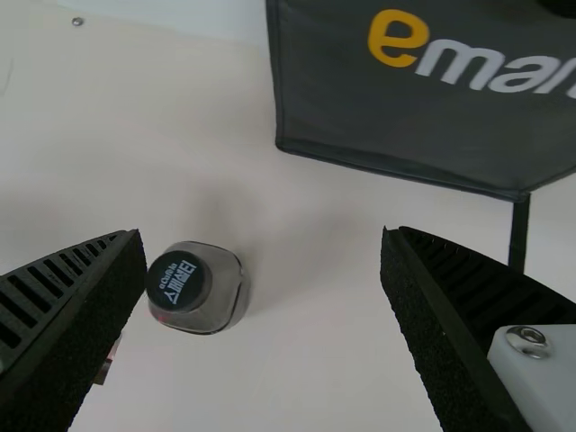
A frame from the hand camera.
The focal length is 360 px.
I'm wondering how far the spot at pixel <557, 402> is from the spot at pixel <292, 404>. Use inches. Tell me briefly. 13.2 in or so.
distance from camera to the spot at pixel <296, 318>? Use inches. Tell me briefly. 14.6 in, roughly.
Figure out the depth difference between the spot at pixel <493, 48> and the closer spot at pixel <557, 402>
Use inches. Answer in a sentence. The spot at pixel <493, 48> is farther by 5.8 in.
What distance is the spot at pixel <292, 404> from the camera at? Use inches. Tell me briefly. Depth: 13.7 in.
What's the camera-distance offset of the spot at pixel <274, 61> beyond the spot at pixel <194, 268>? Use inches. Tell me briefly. Around 2.4 in deeper.
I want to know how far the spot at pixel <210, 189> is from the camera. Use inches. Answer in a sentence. Its depth is about 16.2 in.
